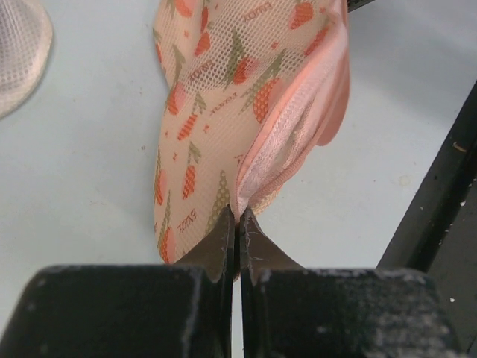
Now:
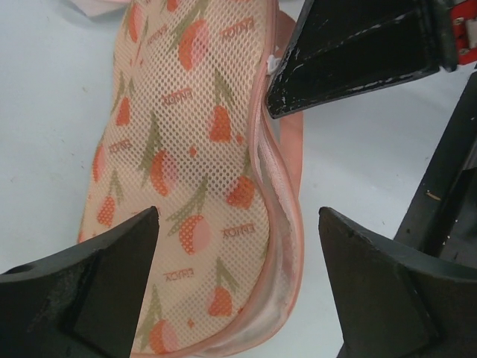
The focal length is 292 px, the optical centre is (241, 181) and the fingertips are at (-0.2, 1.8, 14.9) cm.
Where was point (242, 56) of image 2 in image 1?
out of view
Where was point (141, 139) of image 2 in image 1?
[223, 55]
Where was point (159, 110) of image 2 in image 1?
[241, 27]
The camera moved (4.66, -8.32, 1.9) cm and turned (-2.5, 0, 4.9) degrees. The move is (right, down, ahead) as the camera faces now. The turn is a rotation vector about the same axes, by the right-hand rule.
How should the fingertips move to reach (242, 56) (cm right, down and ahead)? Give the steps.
In image 1: out of view, so can't triangulate
Estimated depth ≈ 16.1 cm
Right of the camera = (x - centre x) × depth / focal length = (242 - 241) × 16.1 / 292 = 0.1 cm
Down from the camera = (y - centre y) × depth / focal length = (56 - 181) × 16.1 / 292 = -6.9 cm
Offset = (right, down, depth) - fingertips = (0.1, -6.9, 16.1) - (-0.2, 1.8, 14.9) = (0.3, -8.7, 1.2) cm
Between the fingers? no
